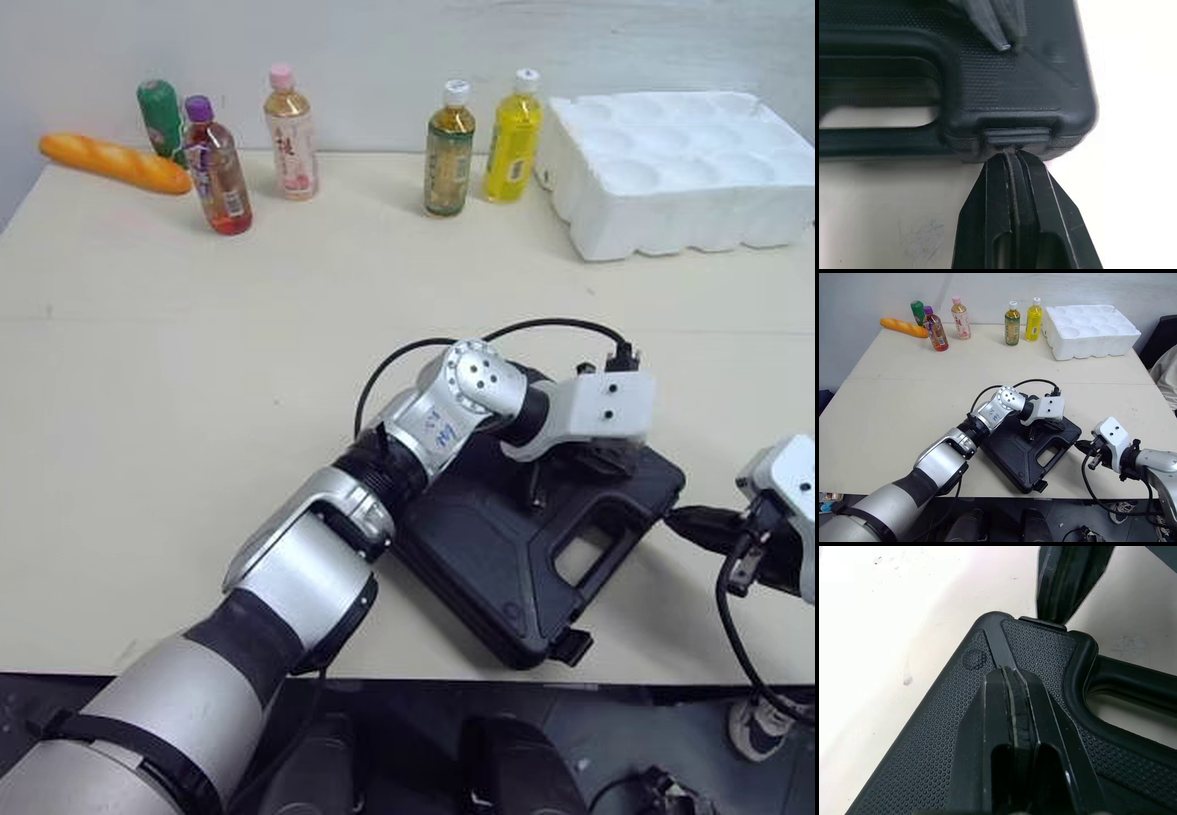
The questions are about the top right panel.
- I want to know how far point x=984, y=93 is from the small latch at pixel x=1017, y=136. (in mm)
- 20 millimeters
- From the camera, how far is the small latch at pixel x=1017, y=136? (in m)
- 0.084 meters
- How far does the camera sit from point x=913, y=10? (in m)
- 0.090 meters
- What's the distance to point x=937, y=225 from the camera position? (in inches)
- 4.8 inches
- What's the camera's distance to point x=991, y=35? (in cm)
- 8.5 centimeters
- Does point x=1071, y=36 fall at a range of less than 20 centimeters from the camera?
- Yes
